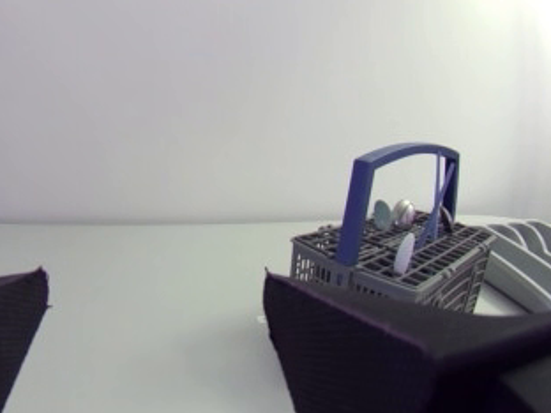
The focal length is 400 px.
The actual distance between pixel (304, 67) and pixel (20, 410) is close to 29.9in.
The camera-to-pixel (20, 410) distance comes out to 10.0in.
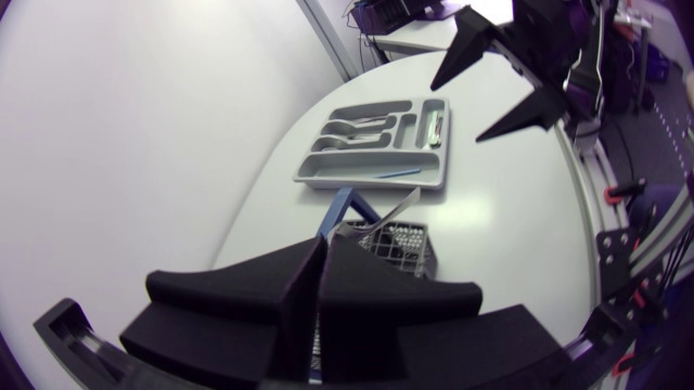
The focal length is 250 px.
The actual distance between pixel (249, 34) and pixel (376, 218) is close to 35.0in.
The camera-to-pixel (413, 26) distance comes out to 44.3in.
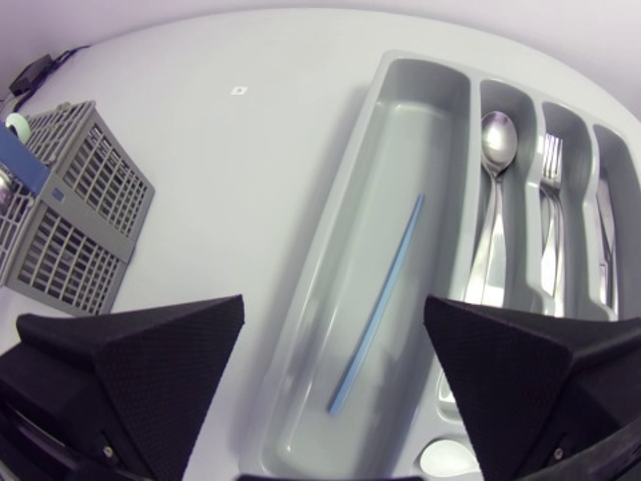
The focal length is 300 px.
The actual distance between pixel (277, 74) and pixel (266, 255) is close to 9.3in.
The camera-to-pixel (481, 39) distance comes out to 13.7in.
